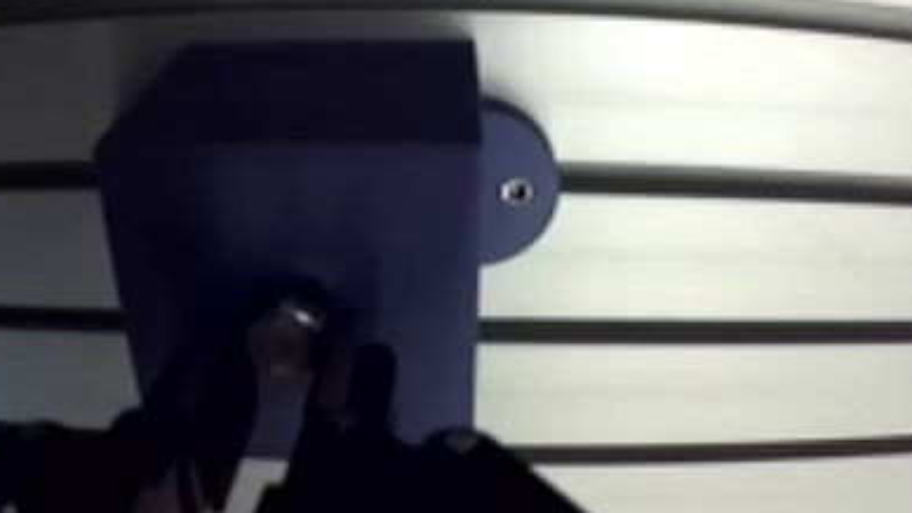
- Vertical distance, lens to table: 218 millimeters.
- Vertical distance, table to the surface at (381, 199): 69 millimeters.
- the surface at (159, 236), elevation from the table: 70 millimeters.
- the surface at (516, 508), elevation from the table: 135 millimeters.
